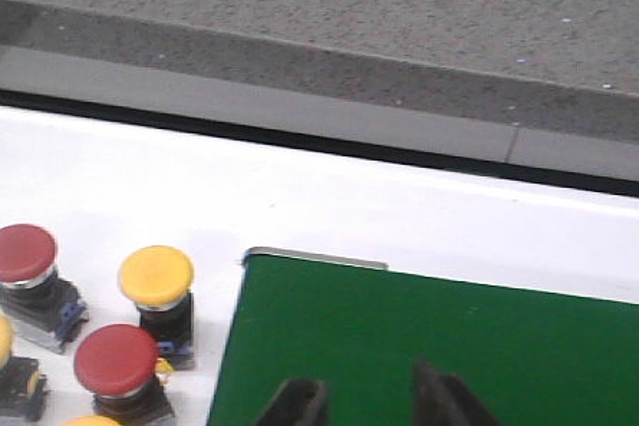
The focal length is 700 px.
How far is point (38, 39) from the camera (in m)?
0.492
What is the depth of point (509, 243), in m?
0.500
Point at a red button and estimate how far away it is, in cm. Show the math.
Location: (115, 359)
Endpoints: (75, 360), (155, 360)
Apparent size = 155 - 75 = 80 px
Physical size ≈ 3.6 cm
Depth = focal length · physical size / apparent size = 700 · 3.6 / 80 = 31.5 cm
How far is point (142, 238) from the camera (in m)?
0.471
